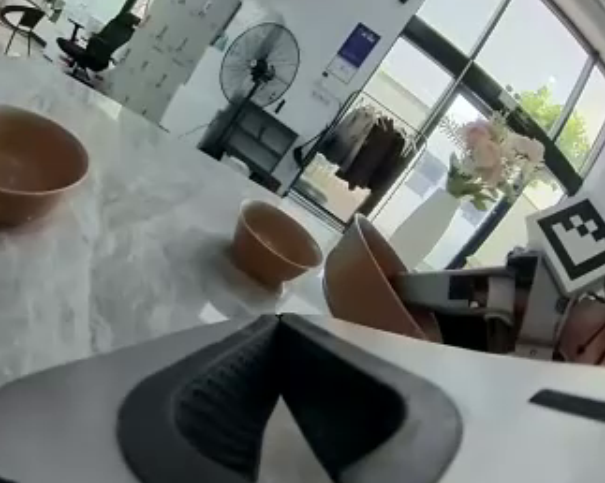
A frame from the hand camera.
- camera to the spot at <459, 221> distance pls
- About 3.74 m.
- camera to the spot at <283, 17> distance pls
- About 2.52 m.
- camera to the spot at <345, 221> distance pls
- About 3.78 m.
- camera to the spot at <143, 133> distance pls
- About 0.40 m.
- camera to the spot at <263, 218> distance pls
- About 0.36 m.
